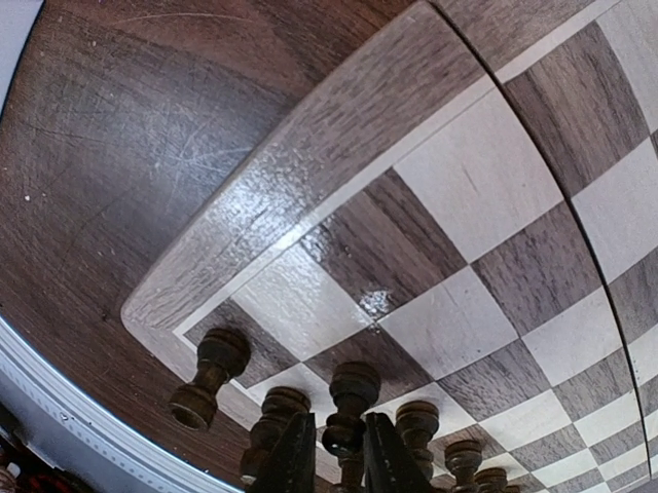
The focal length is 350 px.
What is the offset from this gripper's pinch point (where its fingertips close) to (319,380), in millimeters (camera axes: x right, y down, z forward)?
(-6, -10, 16)

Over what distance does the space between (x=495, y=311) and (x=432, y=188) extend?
0.127 feet

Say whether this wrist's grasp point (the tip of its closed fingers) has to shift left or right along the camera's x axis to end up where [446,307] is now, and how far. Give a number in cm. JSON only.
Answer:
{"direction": "right", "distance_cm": 2.8}

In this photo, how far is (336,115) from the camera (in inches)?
2.77

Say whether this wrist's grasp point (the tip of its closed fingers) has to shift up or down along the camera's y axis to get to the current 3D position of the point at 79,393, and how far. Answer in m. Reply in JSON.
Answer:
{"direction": "down", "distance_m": 0.066}

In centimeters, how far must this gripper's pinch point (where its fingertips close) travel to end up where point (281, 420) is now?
2.1

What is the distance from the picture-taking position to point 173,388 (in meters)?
0.171

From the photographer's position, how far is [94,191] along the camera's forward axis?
12.0 centimetres

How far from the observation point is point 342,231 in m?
0.082

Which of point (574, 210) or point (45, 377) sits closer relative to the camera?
point (574, 210)

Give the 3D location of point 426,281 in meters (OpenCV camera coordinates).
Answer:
(0.023, 0.009, 0.085)

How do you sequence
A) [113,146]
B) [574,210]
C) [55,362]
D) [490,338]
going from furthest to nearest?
[55,362], [113,146], [490,338], [574,210]

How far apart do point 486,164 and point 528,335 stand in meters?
0.052

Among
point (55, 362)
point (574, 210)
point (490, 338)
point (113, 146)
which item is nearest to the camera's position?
point (574, 210)

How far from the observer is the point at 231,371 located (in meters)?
0.099

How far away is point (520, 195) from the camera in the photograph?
0.071m

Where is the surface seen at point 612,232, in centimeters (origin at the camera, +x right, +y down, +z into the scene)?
(7.1, -0.3, 6.9)

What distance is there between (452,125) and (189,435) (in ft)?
0.768

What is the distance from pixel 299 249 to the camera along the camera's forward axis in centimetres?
8.7

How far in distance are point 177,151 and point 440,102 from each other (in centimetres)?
8.5

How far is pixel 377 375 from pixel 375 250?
4.3cm

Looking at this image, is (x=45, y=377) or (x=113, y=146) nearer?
(x=113, y=146)

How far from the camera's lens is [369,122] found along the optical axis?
0.070m

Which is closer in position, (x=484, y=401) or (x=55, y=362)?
(x=484, y=401)

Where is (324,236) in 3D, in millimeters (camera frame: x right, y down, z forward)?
(-2, -2, 84)

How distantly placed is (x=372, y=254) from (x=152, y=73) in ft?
0.301

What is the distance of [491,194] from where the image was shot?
0.236 feet
